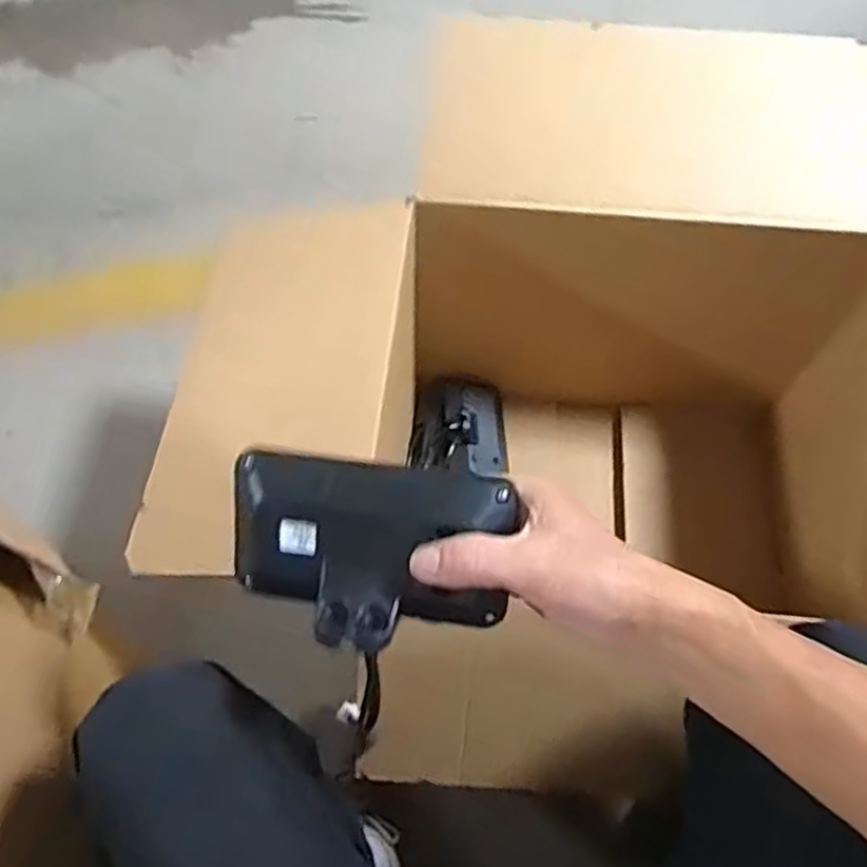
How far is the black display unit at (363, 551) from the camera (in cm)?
42.6
